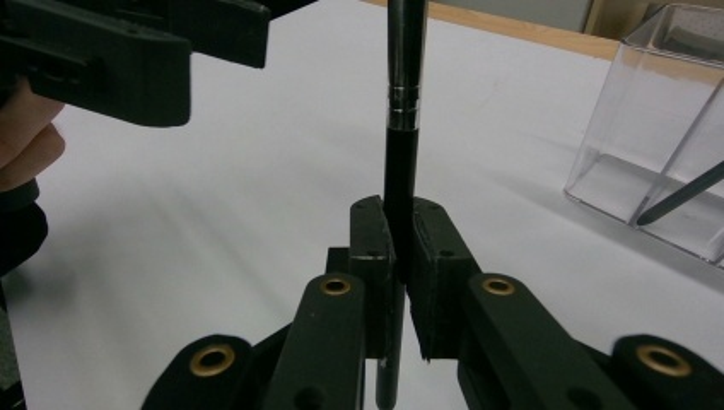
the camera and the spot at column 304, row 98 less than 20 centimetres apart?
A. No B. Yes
A

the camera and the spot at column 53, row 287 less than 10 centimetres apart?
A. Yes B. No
B

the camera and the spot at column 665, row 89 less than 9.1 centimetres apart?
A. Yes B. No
B

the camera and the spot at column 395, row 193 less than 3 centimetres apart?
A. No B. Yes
A

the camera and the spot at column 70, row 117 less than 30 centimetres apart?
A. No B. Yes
A

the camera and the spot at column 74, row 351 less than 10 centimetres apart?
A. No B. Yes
A

